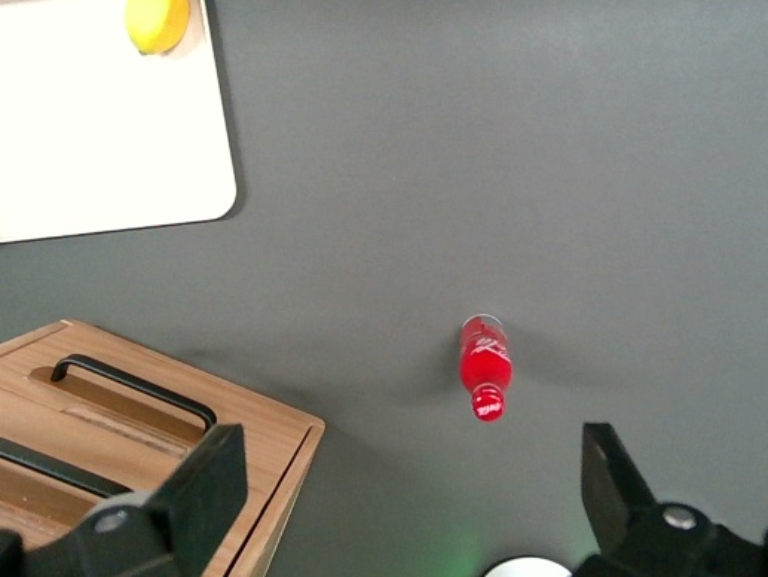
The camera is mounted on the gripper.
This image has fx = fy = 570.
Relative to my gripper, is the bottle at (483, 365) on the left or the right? right
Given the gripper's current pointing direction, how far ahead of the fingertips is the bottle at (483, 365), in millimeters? 381
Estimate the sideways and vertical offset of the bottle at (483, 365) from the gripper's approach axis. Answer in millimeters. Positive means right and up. 46, -118
